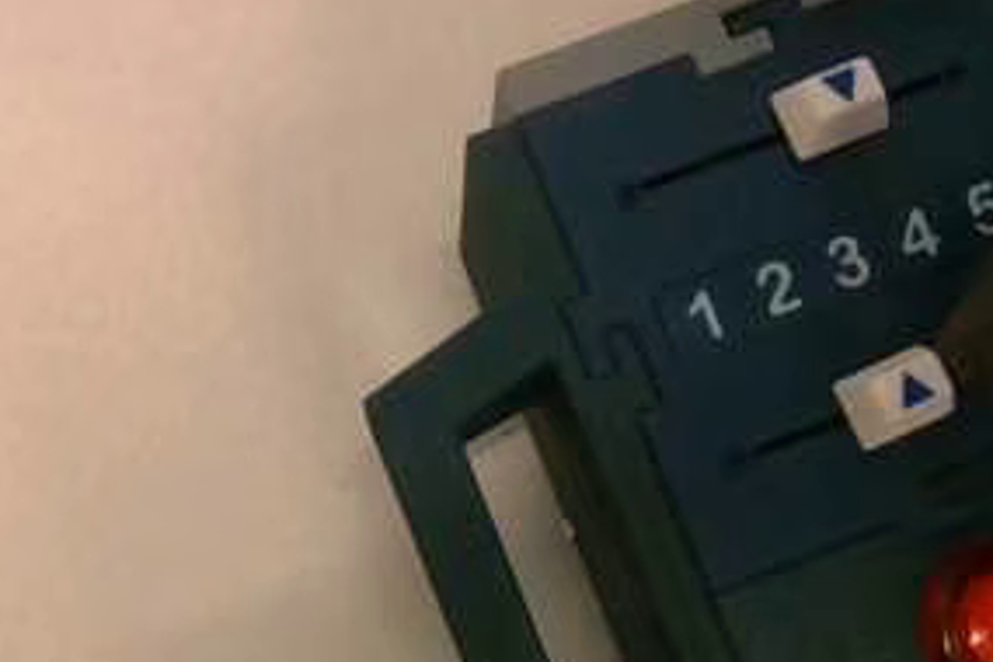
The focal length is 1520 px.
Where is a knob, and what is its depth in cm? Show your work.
Location: (893, 398)
Opposite edges: (844, 422), (948, 373)
Size in the image = √((948 − 844)² + (422 − 373)²) = 115 px
Physical size ≈ 2.1 cm
Distance from the camera = focal length × physical size ÷ size in the image = 1520 × 2.1 ÷ 115 = 27.8 cm
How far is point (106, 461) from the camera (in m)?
0.372
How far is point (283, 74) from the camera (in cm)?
38.5
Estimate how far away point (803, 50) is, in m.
0.299
